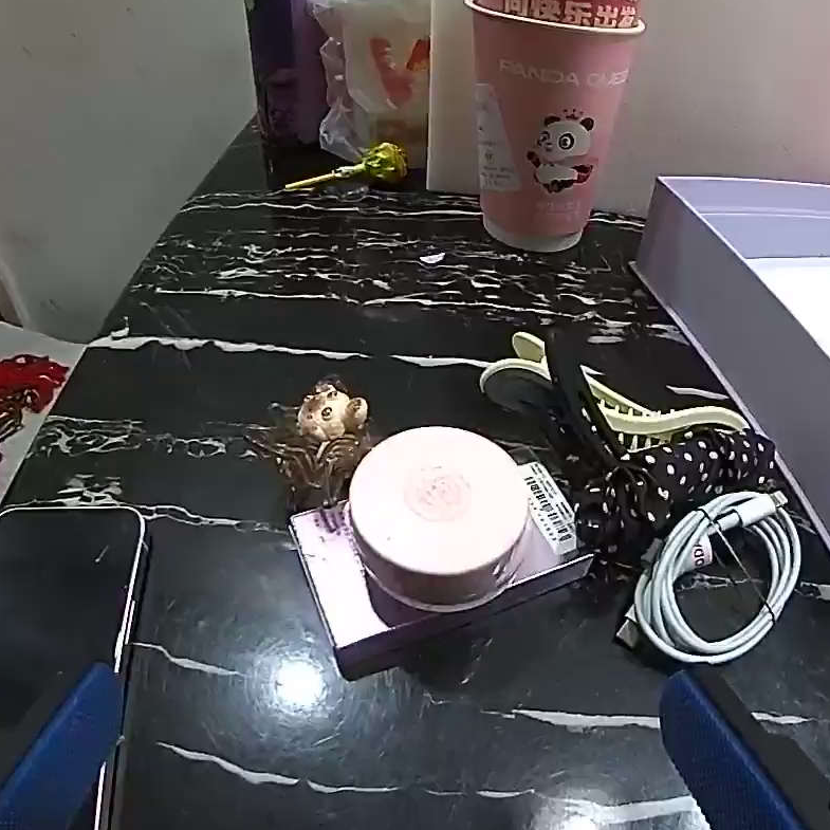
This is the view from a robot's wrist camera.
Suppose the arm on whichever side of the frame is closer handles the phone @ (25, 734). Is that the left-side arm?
Yes.
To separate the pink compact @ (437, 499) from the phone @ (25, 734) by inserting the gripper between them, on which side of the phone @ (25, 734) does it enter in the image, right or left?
Right.
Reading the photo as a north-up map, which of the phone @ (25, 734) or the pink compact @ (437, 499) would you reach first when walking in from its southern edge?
The phone.
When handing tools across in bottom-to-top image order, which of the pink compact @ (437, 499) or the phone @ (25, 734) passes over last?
The pink compact.
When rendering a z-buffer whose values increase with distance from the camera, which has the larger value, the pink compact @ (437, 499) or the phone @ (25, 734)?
The pink compact.
